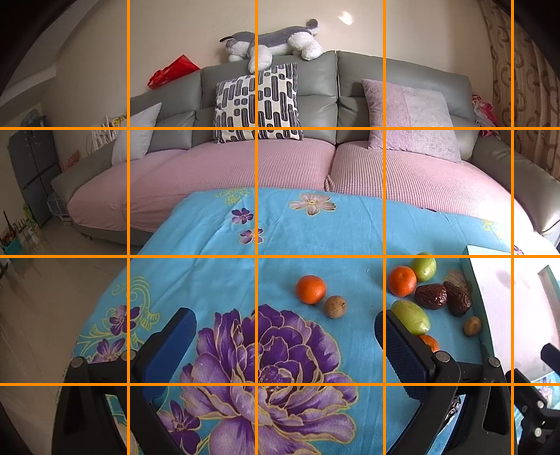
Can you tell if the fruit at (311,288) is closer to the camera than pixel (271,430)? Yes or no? no
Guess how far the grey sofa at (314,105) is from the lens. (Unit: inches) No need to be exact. 33 inches
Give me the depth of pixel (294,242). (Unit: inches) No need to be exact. 13 inches
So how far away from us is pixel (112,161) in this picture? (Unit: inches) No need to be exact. 40 inches
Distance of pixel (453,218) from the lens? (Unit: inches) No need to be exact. 14 inches
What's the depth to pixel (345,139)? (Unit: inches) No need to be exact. 34 inches
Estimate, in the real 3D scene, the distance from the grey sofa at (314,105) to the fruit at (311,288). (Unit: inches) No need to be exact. 36 inches
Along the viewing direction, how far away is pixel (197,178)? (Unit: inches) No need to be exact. 23 inches
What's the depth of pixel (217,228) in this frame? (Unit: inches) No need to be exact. 14 inches
